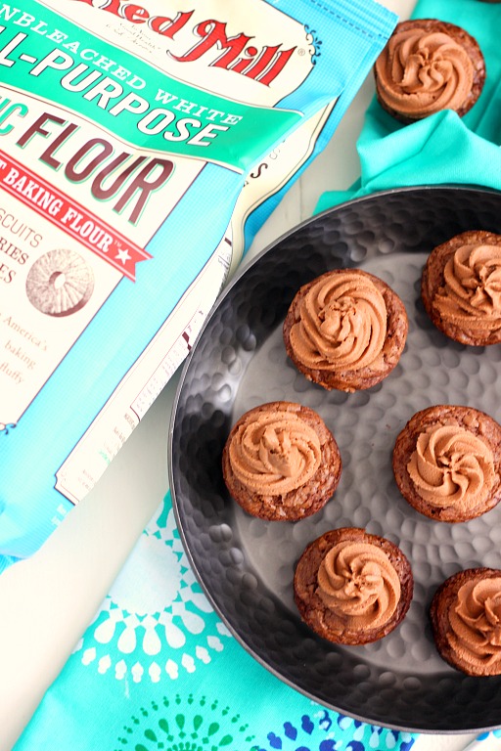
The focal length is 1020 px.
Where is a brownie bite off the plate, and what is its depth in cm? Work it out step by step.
Location: (429, 70)
Edge pixels: (376, 87), (481, 53)
Apparent size = √((481 − 376)² + (87 − 53)²) = 110 px
Actual size ≈ 4.5 cm
Distance from the camera = focal length × actual size / apparent size = 1020 × 4.5 / 110 = 41.7 cm
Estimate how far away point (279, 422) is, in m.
0.390
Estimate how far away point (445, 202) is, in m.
0.408
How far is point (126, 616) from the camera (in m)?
0.420
